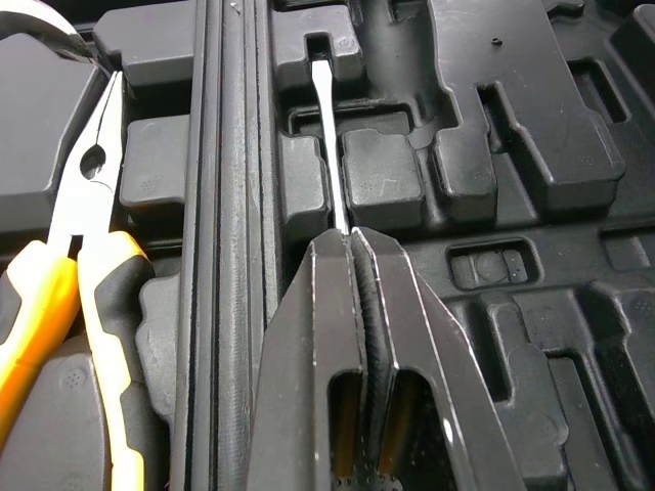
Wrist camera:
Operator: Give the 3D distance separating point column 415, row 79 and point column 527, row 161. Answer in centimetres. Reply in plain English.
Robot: Measured in 3D, the distance from point column 415, row 79 to point column 527, row 161 is 5.1 centimetres.
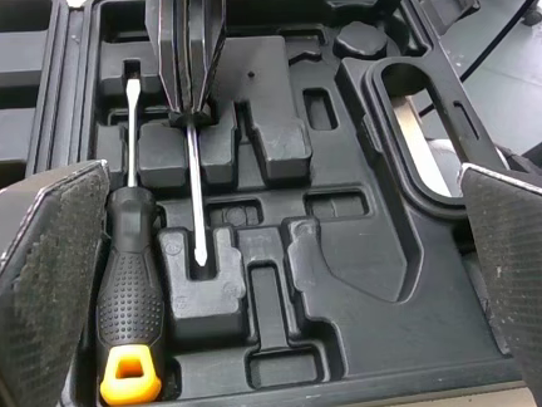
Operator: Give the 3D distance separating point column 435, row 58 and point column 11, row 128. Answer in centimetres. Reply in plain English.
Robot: Measured in 3D, the distance from point column 435, row 58 to point column 11, row 128 is 21.6 centimetres.
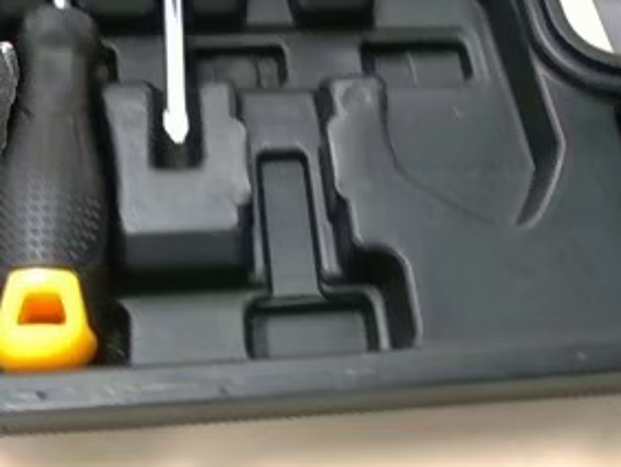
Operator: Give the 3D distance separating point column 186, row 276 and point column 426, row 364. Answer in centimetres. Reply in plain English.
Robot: Measured in 3D, the distance from point column 186, row 276 to point column 426, row 364 is 5.5 centimetres.
